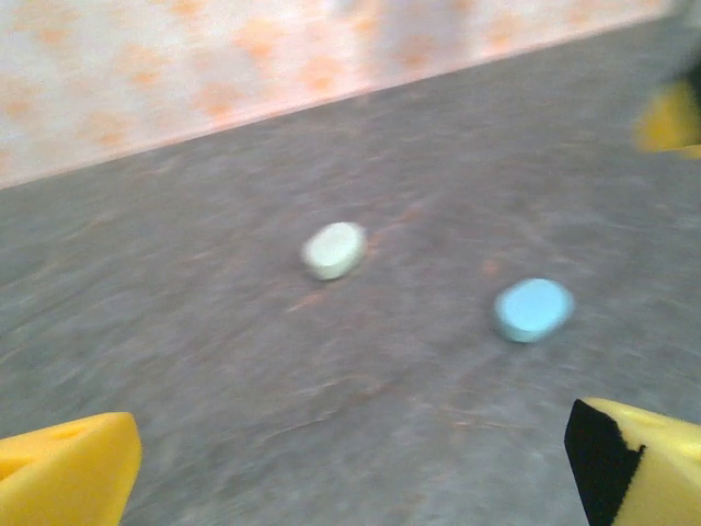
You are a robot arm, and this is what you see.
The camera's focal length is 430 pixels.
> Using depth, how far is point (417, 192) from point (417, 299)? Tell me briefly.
As the crow flies, point (417, 192) to point (417, 299) is 14.2 centimetres.
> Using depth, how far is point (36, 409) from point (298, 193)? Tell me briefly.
As the crow flies, point (36, 409) to point (298, 193) is 30.9 centimetres.
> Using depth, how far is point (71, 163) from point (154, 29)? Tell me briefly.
As the crow flies, point (71, 163) to point (154, 29) is 20.4 centimetres.
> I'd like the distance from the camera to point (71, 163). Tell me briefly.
Point (71, 163) lies at roughly 54.7 centimetres from the camera.
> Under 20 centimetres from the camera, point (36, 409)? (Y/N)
N
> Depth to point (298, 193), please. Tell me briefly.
In this image, the depth of point (298, 193) is roughly 48.2 centimetres.
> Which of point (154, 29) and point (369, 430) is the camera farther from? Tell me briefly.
Measured from the camera, the farther of point (154, 29) and point (369, 430) is point (154, 29).
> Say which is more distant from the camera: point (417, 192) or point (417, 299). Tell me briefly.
Comparing point (417, 192) with point (417, 299), the object at greater depth is point (417, 192).
